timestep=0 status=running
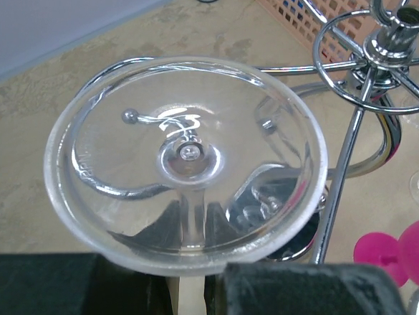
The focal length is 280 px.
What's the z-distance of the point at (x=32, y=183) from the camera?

Looks like 44.4 cm.

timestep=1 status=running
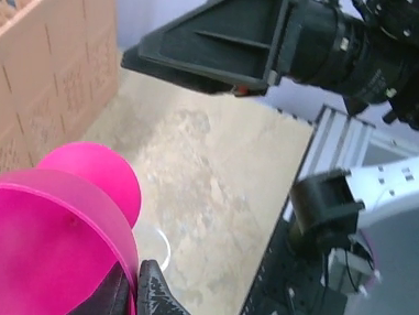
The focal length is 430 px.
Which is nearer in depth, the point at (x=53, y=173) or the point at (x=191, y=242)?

The point at (x=53, y=173) is in front.

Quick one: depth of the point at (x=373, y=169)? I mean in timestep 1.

It's 53.2 cm away.

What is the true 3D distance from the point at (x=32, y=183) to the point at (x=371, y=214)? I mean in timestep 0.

Straight line: 52.1 cm.

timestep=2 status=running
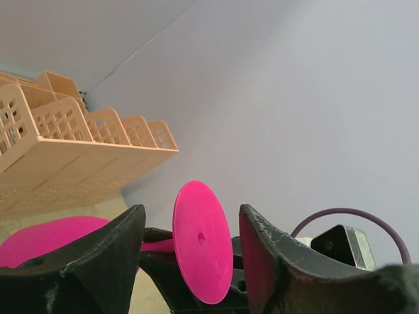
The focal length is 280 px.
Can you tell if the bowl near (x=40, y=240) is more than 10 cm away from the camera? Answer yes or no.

yes

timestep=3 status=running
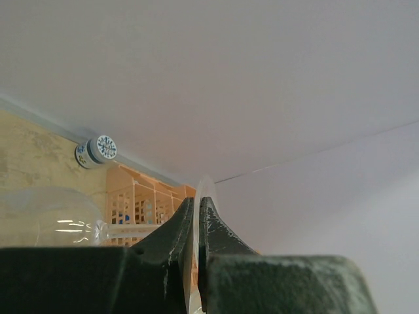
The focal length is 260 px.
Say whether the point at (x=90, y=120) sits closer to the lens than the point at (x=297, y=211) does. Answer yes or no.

yes

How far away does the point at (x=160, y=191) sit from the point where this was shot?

That's 71.6 cm.

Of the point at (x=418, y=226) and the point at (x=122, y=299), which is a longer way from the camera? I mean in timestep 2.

It's the point at (x=418, y=226).

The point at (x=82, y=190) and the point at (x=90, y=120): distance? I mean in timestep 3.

Roughly 16.3 cm.

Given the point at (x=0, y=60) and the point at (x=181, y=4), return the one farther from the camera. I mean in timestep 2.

the point at (x=181, y=4)

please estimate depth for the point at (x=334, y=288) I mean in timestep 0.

3.2 cm or so.

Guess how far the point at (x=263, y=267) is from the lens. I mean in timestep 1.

About 60.8 cm.

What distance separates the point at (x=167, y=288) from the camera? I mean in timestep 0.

Somewhere near 8.0 cm.

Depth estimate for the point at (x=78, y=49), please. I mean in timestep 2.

It's about 73.2 cm away.

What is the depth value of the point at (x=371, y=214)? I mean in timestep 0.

It's about 39.7 cm away.

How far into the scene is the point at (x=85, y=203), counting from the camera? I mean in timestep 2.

It's roughly 64.0 cm from the lens.

